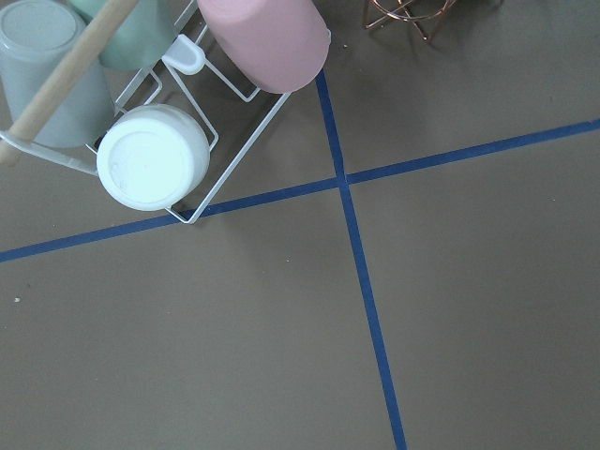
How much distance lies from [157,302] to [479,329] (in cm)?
30.5

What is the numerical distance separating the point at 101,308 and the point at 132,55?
0.242m

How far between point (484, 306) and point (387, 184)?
0.469 ft

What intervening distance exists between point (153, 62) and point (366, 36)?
203mm

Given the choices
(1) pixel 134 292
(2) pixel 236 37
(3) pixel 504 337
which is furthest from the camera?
(1) pixel 134 292

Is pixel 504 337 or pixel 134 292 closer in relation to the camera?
pixel 504 337

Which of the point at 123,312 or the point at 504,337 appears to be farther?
the point at 123,312

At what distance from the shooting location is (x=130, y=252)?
0.426m

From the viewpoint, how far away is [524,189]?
15.82 inches

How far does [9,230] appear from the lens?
436 mm

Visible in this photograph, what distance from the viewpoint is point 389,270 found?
16.07 inches

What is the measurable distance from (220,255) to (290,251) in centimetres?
6.7

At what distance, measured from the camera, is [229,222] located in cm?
42.0

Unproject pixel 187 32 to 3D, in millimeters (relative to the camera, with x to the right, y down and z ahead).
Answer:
(-112, -193, 430)

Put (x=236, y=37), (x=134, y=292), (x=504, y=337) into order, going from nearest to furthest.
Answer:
(x=236, y=37) < (x=504, y=337) < (x=134, y=292)

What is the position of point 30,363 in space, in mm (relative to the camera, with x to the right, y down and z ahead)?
(-267, 134, 429)

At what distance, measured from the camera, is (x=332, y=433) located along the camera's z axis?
0.406m

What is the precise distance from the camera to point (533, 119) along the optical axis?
0.403 m

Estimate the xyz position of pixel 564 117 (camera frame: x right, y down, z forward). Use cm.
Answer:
(24.4, -10.2, 40.1)

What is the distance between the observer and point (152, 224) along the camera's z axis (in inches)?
16.75

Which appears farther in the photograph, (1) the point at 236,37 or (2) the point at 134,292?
(2) the point at 134,292

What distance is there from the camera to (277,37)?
289 mm

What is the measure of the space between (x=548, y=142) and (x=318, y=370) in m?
0.301
